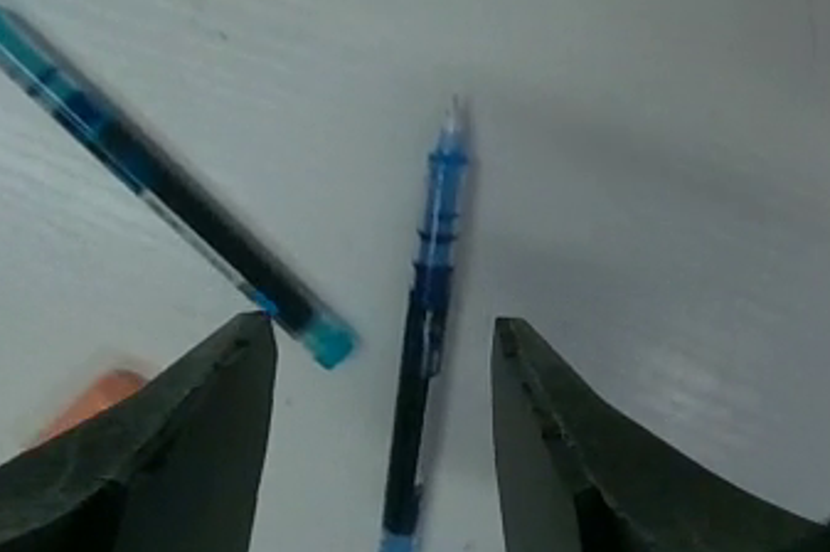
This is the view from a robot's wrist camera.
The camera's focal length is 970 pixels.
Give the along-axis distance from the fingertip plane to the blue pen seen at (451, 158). 6.3 centimetres
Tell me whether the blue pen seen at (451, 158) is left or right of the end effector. Right
